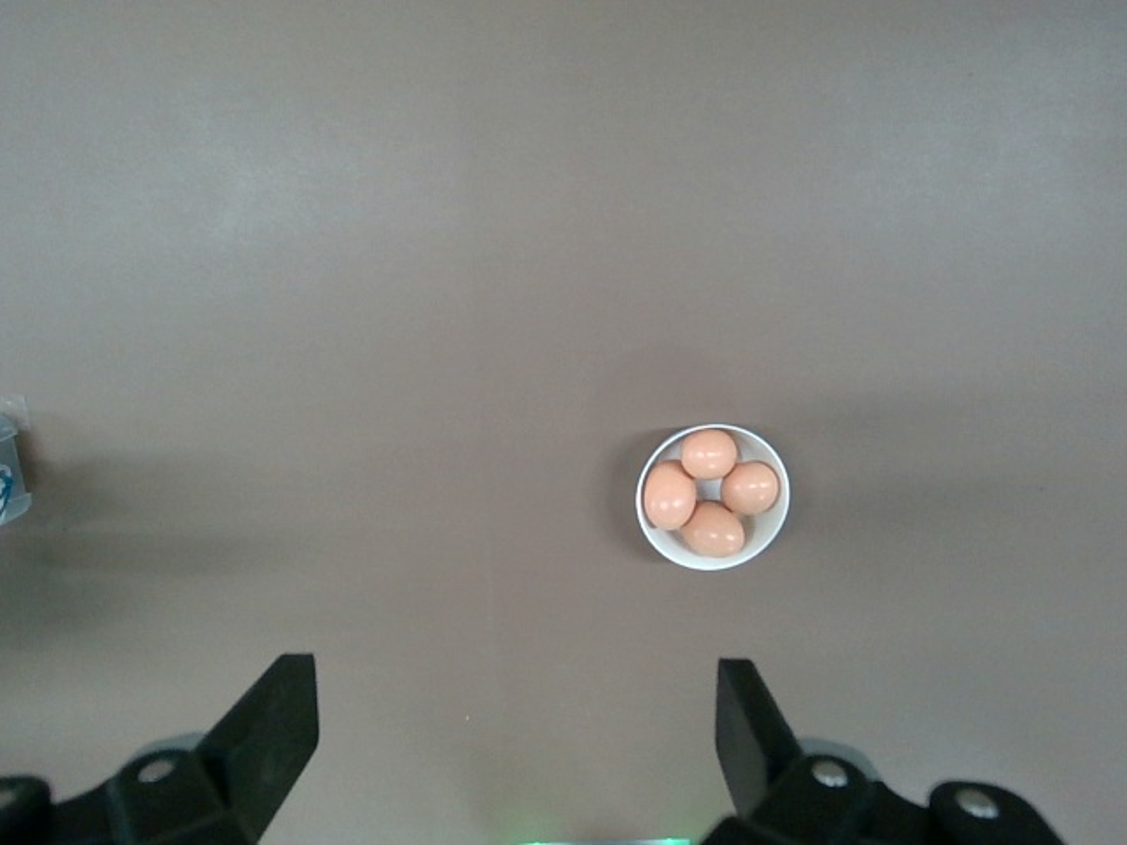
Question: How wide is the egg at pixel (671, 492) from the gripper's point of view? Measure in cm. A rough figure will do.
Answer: 4

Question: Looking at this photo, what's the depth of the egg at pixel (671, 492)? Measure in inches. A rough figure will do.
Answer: 21

